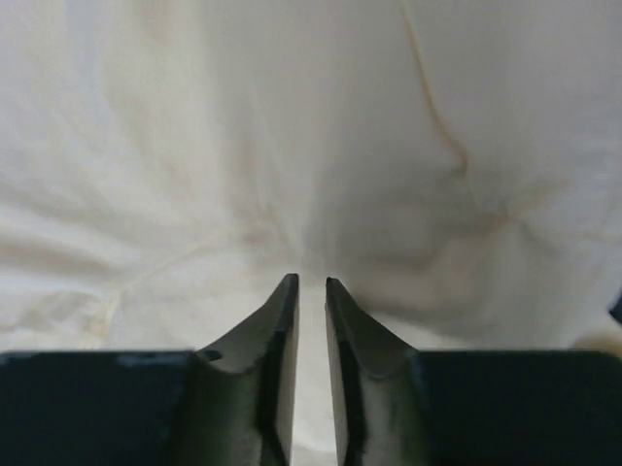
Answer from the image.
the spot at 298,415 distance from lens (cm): 20.5
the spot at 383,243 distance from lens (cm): 15.4
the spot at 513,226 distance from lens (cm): 14.3
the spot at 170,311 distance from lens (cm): 18.9
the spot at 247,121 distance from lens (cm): 14.2
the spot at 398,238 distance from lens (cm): 15.2
